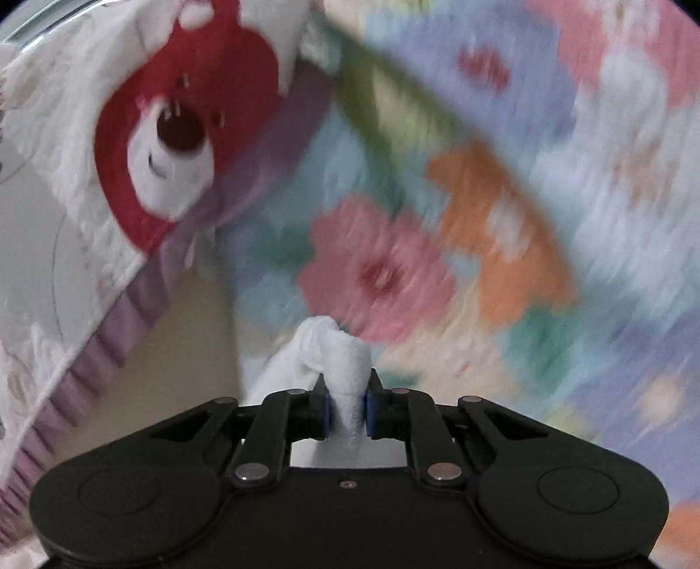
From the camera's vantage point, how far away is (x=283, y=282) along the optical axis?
32.2 cm

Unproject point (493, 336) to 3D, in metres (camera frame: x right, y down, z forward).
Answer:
(0.137, 0.032, 0.297)

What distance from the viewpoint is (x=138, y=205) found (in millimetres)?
230

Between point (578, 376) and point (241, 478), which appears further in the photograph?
point (578, 376)

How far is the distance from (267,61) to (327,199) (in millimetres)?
152

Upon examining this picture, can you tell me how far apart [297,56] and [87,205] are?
0.830 feet

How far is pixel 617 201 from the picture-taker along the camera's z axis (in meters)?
0.17

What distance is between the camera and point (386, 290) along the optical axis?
349 mm

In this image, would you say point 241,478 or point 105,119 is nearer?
point 241,478

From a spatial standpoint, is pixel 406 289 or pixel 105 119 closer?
pixel 105 119

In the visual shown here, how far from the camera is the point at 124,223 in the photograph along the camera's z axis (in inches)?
9.04

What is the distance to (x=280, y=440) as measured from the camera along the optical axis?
6.9cm

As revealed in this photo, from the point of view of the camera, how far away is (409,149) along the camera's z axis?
11.91 inches

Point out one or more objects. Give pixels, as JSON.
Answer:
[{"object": "white garment", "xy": [337, 350]}]

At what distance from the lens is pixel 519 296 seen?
276 millimetres

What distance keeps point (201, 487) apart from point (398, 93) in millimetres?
337

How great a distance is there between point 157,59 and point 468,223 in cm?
33.9

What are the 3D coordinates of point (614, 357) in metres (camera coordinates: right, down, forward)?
(0.214, 0.044, 0.201)
